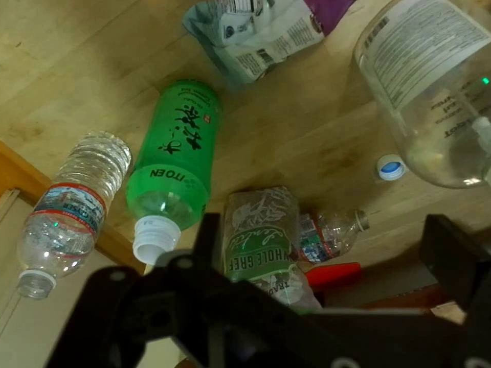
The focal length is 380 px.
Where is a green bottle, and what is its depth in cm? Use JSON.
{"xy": [175, 148], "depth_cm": 29.1}
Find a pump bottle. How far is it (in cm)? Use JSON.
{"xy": [467, 97], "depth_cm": 20.9}
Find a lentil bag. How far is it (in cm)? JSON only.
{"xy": [261, 245], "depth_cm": 39.2}
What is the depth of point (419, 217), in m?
0.520
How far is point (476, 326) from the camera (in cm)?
8.1
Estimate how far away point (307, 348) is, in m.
0.073
